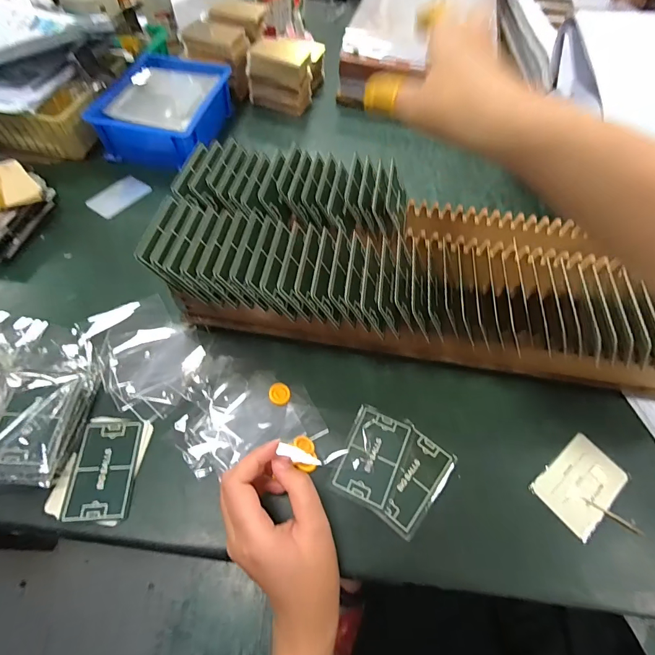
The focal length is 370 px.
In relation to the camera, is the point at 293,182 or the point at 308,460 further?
the point at 293,182

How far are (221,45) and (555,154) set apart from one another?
0.583 meters

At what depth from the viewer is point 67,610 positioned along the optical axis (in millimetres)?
874

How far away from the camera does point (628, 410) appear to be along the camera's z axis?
0.388 m

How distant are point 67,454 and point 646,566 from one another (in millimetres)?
513

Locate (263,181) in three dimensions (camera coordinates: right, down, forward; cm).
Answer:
(-6.7, -15.2, 38.4)

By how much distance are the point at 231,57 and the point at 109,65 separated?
0.584 feet

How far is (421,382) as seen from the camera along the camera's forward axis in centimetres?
39.1

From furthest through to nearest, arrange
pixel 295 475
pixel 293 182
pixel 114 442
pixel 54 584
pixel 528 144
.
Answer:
1. pixel 54 584
2. pixel 293 182
3. pixel 114 442
4. pixel 295 475
5. pixel 528 144

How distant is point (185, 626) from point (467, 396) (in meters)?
0.925

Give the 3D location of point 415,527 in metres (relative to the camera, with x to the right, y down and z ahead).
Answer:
(0.076, 0.172, 0.319)

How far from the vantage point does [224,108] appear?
23.35 inches

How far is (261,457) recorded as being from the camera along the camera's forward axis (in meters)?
0.277

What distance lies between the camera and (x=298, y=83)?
589 mm

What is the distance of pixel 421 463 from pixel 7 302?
0.478 meters

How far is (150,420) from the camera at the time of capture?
35.3cm

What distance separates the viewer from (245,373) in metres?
0.384

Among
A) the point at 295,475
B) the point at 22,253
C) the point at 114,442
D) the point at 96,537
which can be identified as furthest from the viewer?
the point at 22,253

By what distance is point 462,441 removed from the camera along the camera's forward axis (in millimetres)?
365

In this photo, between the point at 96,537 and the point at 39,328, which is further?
the point at 39,328

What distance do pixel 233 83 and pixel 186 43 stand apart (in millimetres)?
86

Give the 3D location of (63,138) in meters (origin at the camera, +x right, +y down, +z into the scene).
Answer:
(-0.362, -0.259, 0.506)

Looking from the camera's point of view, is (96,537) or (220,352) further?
(220,352)
